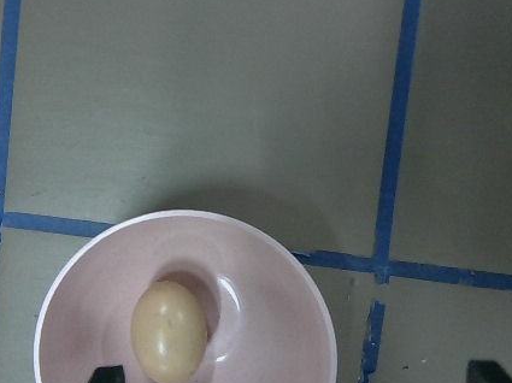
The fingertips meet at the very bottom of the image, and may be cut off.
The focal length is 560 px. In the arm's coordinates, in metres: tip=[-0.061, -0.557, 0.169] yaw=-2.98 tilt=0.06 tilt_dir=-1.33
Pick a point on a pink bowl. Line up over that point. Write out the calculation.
Pink bowl: at (276, 287)
Going straight down, the gripper lands at: (273, 273)
Gap right in the image ≈ 0.001 m
Gap up in the image ≈ -0.010 m
Image right, in the arm's axes = (cos(yaw), sin(yaw)) = (cos(-2.98), sin(-2.98)) = (-0.987, -0.161)
Image up, in the arm's axes = (-sin(yaw), cos(yaw)) = (0.161, -0.987)
Move = gap right × image right + gap up × image up = 0.001 × (-0.987, -0.161) + (-0.010) × (0.161, -0.987) = (-0.003, 0.010) m
New position = tip + move = (-0.061, -0.557) + (-0.003, 0.010) = (-0.064, -0.547) m
Length of the move = √((-0.003)² + 0.010²) = 0.010 m
Lined up to begin with (within 0.02 m)? 0.010 < 0.02, so yes
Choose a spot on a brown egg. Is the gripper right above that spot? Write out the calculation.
Brown egg: at (170, 335)
Going straight down, the gripper lands at: (273, 273)
Gap right in the image ≈ -0.056 m
Gap up in the image ≈ -0.032 m
Image right, in the arm's axes = (cos(yaw), sin(yaw)) = (cos(-2.98), sin(-2.98)) = (-0.987, -0.161)
Image up, in the arm's axes = (-sin(yaw), cos(yaw)) = (0.161, -0.987)
Move = gap right × image right + gap up × image up = -0.056 × (-0.987, -0.161) + (-0.032) × (0.161, -0.987) = (0.050, 0.041) m
New position = tip + move = (-0.061, -0.557) + (0.050, 0.041) = (-0.011, -0.516) m
Length of the move = √(0.050² + 0.041²) = 0.065 m
Lined up (within 0.02 m)? 0.065 ≥ 0.02, so no
